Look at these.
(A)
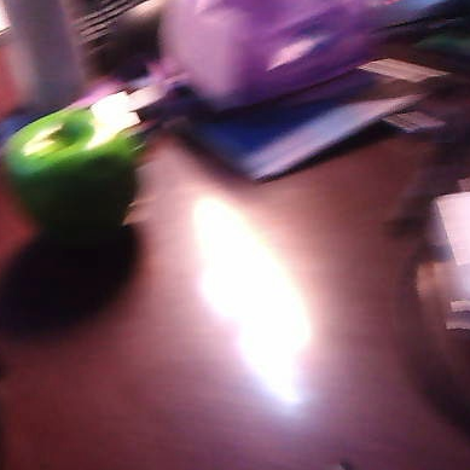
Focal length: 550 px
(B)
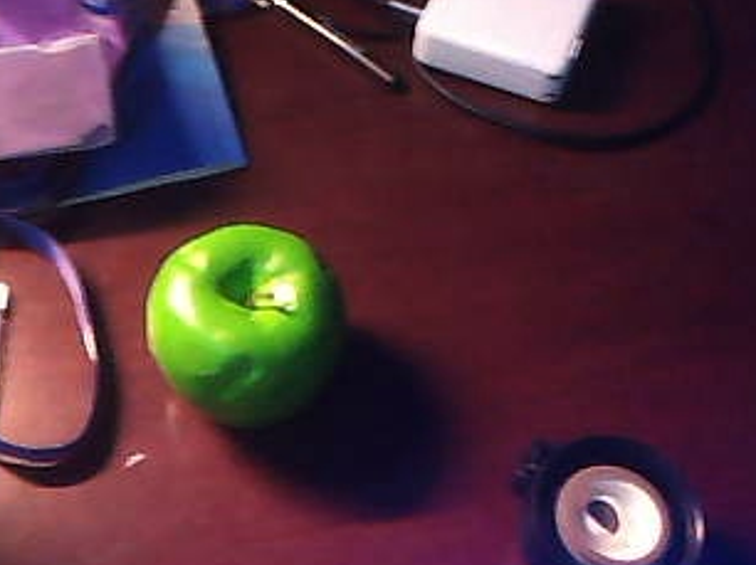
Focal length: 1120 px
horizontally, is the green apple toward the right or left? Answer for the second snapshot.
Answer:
Left.
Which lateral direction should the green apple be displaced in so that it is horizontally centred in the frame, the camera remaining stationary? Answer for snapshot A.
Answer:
Right.
